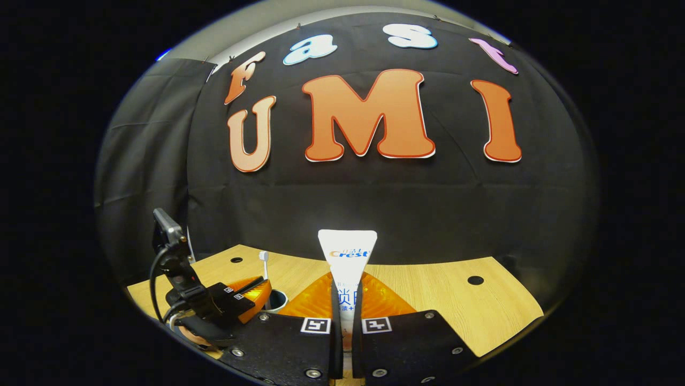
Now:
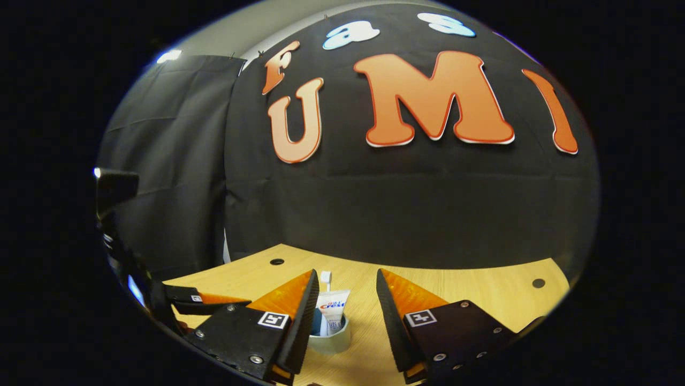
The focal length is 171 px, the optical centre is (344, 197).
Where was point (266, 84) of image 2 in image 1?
[229, 95]
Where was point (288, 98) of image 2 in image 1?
[245, 112]
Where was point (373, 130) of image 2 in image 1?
[311, 147]
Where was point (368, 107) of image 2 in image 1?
[309, 126]
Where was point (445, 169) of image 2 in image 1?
[369, 180]
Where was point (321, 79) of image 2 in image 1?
[274, 97]
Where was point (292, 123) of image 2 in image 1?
[247, 135]
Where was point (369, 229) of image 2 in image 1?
[310, 229]
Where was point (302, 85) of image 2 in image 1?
[258, 101]
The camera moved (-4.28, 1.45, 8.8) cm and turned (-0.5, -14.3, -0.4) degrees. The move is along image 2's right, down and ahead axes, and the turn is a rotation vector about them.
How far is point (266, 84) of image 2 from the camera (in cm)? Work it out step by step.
Same point in image 1: (229, 95)
Lens distortion: too large to triangulate
Depth: about 54.5 cm
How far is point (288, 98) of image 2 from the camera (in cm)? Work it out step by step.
Same point in image 1: (245, 112)
Lens distortion: too large to triangulate
Depth: about 47.8 cm
